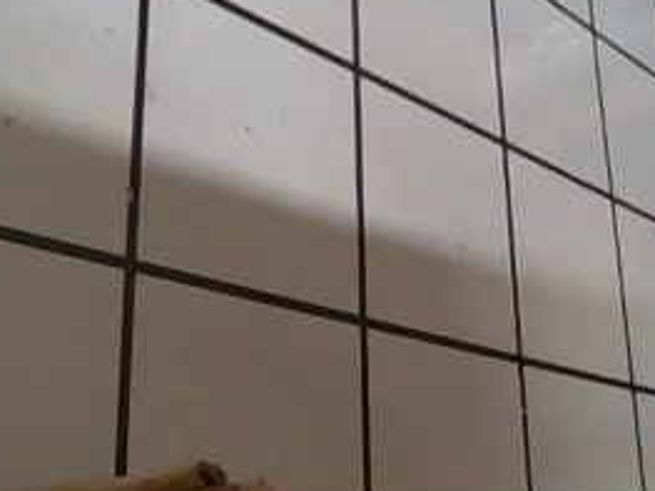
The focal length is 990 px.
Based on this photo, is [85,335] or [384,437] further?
[384,437]

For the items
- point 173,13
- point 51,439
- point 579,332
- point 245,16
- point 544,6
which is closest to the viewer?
point 51,439

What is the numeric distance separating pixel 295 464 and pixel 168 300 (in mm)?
68

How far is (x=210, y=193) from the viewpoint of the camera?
311 millimetres

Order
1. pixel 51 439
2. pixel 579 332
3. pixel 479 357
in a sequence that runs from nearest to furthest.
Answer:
pixel 51 439
pixel 479 357
pixel 579 332

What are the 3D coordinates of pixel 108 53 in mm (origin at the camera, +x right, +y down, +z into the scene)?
(-66, -57, 294)

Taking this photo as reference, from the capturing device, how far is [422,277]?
1.252ft

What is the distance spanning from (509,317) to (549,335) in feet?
0.099

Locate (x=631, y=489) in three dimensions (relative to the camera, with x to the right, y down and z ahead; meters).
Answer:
(0.143, 0.115, 0.462)

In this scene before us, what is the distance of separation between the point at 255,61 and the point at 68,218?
0.333 ft

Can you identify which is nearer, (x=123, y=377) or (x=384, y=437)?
(x=123, y=377)

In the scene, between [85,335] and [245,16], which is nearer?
[85,335]

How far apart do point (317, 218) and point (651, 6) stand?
374mm

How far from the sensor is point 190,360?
0.951ft

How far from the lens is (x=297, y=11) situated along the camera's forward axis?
36.4 cm

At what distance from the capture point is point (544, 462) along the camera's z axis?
0.415 meters

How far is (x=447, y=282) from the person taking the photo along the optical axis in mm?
393

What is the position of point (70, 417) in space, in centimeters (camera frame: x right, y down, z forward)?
(-6.7, 4.5, 25.7)

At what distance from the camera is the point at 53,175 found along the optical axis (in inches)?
10.65

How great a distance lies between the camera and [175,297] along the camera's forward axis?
0.956 ft

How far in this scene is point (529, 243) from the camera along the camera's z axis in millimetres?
446

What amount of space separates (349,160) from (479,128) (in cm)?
9.5
